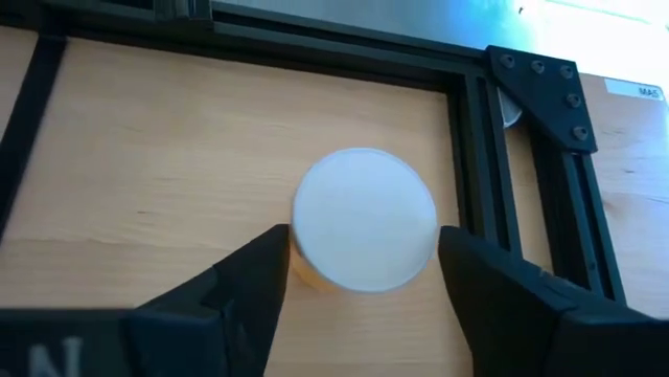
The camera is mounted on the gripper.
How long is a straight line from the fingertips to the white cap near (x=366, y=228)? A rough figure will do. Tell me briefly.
It's 10 millimetres.

